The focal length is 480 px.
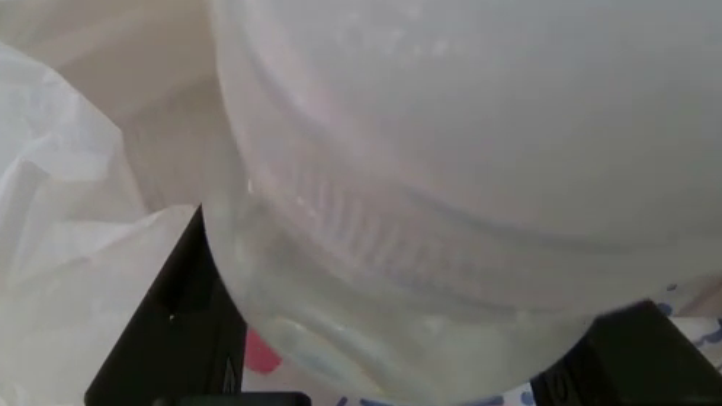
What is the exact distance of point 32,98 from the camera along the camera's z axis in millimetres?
118

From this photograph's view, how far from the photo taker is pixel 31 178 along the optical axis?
0.366 ft

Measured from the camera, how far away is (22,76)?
12.0 centimetres

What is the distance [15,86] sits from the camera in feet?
0.39

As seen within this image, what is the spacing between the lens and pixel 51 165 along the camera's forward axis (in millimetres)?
114

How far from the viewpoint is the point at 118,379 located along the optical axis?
0.07m

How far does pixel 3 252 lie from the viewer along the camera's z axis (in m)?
0.11
